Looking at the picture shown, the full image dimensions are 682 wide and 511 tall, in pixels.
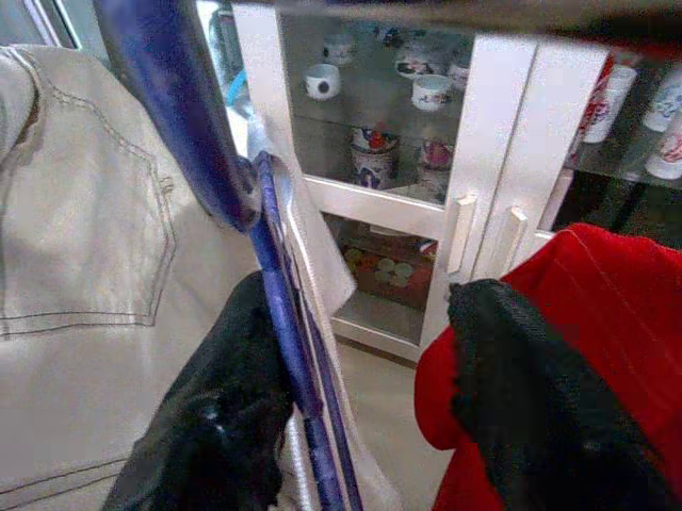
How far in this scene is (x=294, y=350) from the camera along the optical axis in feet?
0.249

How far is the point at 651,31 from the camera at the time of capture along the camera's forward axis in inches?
2.20

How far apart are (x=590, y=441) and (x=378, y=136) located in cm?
75.9

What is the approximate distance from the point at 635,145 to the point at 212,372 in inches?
25.36

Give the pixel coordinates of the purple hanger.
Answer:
[204, 137]

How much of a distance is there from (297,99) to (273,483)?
2.122ft

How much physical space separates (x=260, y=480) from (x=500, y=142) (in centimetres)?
52.5

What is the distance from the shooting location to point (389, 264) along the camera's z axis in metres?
0.880

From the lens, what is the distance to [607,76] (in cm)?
48.6

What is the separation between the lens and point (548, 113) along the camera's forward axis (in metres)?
0.478

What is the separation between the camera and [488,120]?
50.8 centimetres

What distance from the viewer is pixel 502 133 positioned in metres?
0.512

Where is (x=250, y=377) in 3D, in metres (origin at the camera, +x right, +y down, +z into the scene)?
(-0.014, 0.019, 0.067)

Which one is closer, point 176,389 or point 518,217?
point 176,389

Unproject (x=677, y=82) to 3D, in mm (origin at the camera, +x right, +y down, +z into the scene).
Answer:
(423, -212, 540)

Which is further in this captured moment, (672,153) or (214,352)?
(672,153)

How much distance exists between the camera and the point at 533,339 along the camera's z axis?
7.2 cm

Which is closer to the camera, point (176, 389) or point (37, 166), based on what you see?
point (176, 389)
